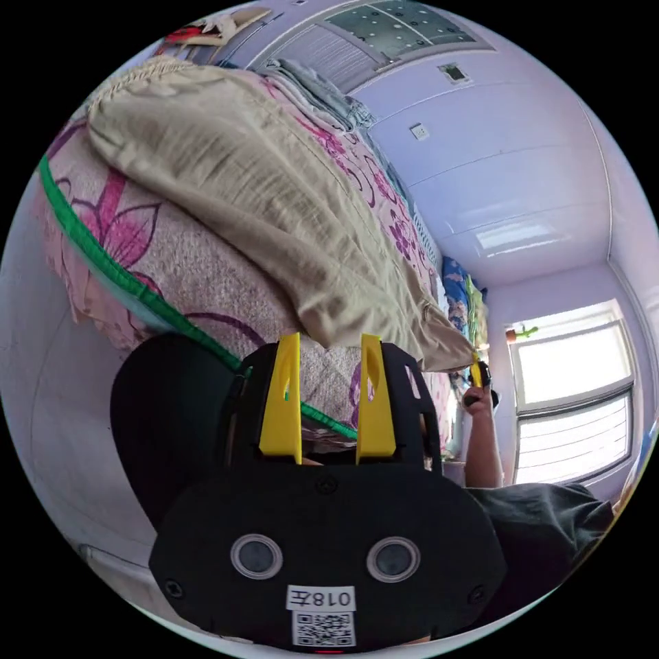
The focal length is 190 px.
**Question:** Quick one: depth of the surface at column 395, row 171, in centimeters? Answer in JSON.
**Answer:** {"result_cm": 112.5}

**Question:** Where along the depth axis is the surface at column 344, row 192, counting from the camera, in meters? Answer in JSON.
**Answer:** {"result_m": 0.309}

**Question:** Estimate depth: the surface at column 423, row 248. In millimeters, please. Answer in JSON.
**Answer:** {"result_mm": 1181}

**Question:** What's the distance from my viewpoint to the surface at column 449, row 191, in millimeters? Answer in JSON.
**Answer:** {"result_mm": 1204}

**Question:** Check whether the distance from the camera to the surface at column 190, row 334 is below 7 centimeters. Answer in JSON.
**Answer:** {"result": false}

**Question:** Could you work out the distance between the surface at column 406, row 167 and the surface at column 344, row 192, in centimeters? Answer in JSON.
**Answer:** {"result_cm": 153.5}

